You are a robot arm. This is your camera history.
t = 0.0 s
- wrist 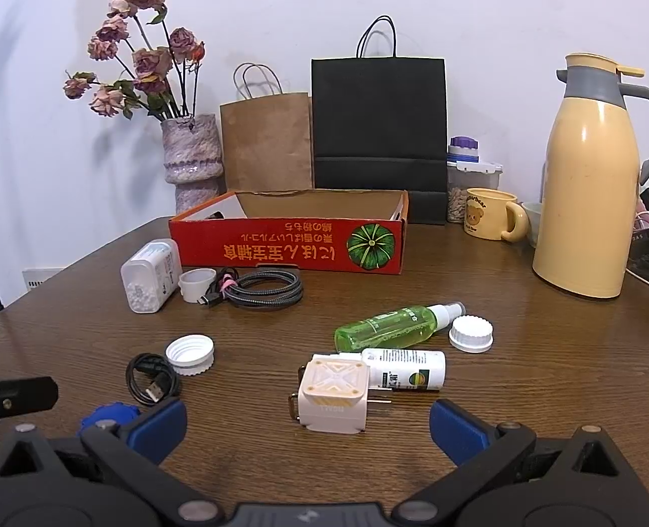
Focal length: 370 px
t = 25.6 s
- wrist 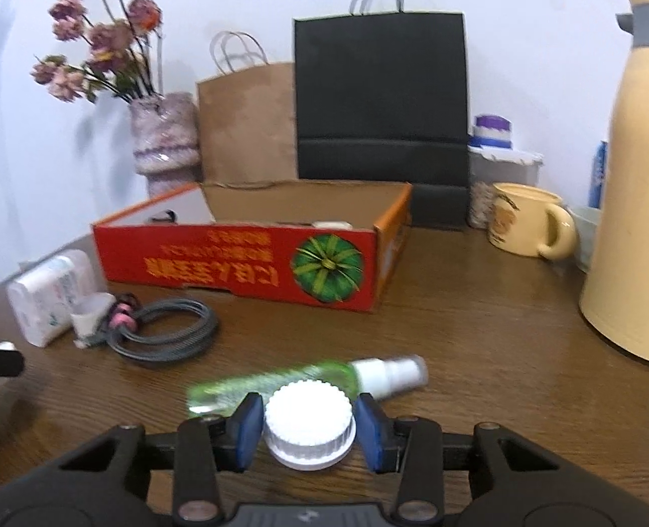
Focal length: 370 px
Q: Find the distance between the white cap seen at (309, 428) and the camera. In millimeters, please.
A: Approx. 116 mm.
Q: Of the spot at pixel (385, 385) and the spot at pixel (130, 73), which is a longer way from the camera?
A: The spot at pixel (130, 73).
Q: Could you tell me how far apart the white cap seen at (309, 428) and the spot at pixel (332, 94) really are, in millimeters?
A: Approx. 495 mm.
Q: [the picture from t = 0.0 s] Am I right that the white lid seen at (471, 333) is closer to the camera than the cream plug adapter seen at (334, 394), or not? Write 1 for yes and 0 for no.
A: 0
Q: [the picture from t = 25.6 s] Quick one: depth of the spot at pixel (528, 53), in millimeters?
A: Approx. 486 mm.
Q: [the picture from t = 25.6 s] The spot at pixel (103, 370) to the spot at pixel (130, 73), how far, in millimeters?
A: Approx. 558 mm.
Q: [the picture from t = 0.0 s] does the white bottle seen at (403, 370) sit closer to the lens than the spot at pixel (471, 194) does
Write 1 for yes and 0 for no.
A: 1
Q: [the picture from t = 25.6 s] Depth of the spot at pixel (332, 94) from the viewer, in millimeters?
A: Approx. 507 mm.
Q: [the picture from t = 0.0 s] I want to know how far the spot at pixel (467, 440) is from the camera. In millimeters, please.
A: Approx. 96 mm.
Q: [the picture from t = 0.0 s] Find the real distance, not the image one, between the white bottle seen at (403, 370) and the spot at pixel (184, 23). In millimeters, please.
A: Approx. 923 mm.
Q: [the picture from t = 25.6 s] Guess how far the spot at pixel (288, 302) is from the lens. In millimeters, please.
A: Approx. 323 mm.
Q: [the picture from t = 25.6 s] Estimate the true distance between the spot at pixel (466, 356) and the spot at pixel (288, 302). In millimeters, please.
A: Approx. 157 mm.
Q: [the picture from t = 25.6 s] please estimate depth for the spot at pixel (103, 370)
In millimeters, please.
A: Approx. 236 mm.
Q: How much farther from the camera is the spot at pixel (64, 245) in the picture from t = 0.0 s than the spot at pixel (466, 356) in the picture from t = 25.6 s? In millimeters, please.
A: 791 mm.
